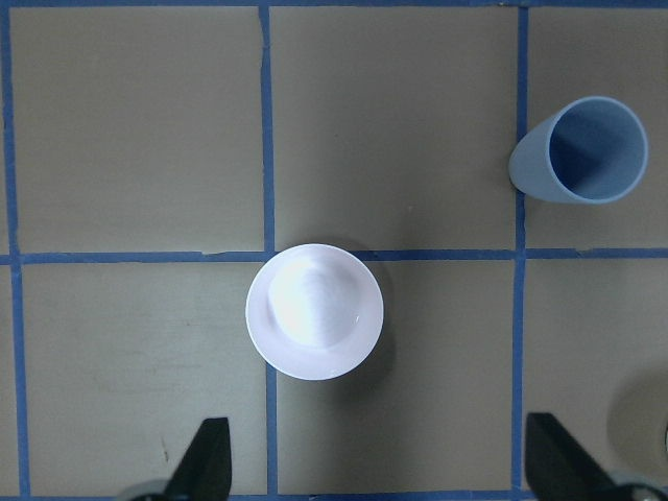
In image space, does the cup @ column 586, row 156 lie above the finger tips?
Yes.

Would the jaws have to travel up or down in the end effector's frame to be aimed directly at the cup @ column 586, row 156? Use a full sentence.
For pointing at the cup @ column 586, row 156, the required vertical shift in the end effector's frame is up.

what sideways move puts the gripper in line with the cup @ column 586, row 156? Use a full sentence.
The lateral shift required before the jaws line up with the cup @ column 586, row 156 is 20.4 cm right.

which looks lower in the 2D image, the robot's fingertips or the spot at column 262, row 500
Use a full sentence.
In the 2D image, the spot at column 262, row 500 appears lower than the robot's fingertips.

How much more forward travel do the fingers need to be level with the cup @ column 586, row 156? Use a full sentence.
The forward offset of the cup @ column 586, row 156 from the gripper's fingertips along the approach axis is 28.0 cm.

